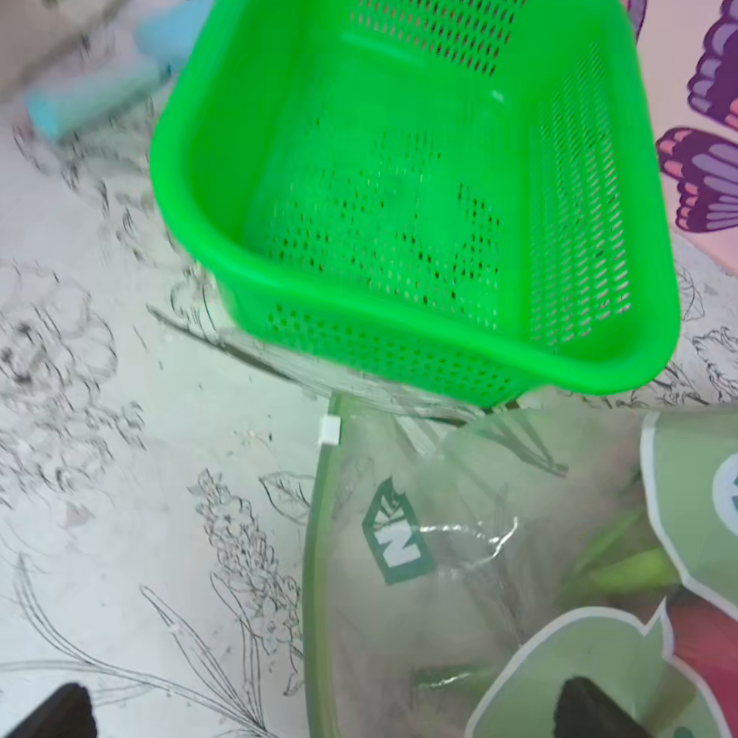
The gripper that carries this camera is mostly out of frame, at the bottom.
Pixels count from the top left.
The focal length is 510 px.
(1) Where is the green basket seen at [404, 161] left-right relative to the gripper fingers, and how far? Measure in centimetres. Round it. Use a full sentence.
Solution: With respect to the gripper tips, the lateral displacement of the green basket seen at [404, 161] is 6cm to the right.
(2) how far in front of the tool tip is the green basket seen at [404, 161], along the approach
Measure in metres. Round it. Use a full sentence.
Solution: Only counting the approach direction, the green basket seen at [404, 161] is forward of the fingertip plane by 0.38m.
